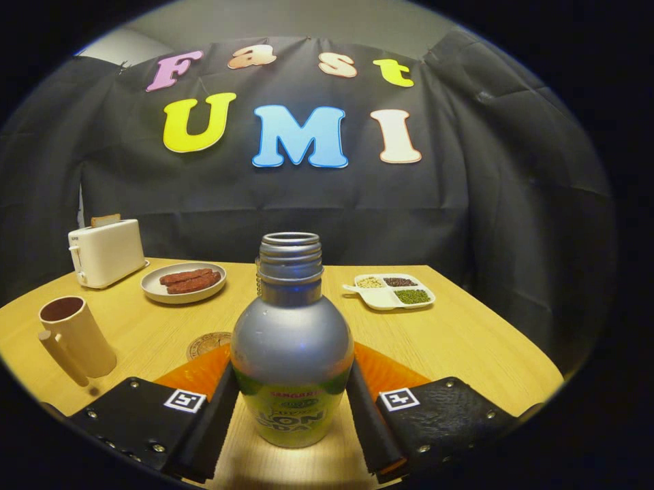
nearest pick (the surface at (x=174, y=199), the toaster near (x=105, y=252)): toaster near (x=105, y=252)
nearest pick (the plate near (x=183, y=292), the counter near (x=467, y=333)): counter
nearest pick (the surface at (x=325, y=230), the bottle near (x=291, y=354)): bottle near (x=291, y=354)
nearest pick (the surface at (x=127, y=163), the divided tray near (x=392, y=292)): divided tray near (x=392, y=292)
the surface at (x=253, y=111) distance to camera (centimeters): 65.6
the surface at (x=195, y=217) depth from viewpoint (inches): 27.1
